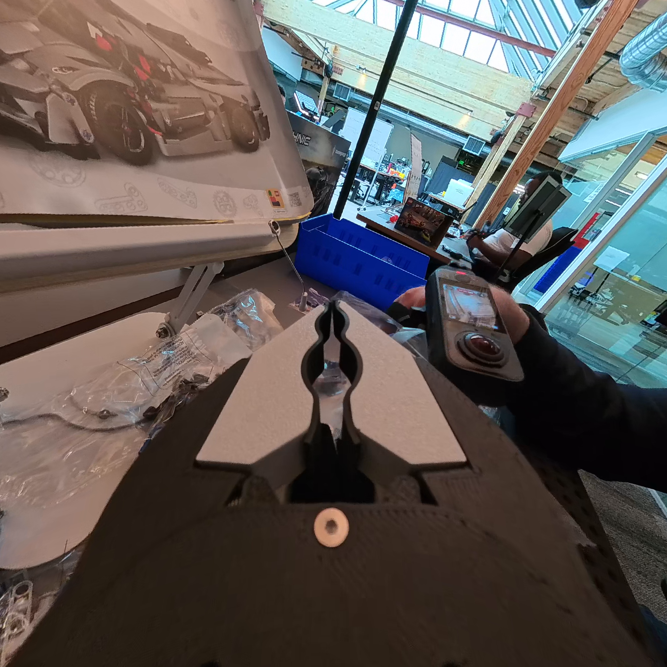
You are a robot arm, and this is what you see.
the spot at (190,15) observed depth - 0.202 meters
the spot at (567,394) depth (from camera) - 0.348 meters
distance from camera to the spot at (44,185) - 0.114 meters
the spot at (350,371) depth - 0.102 meters
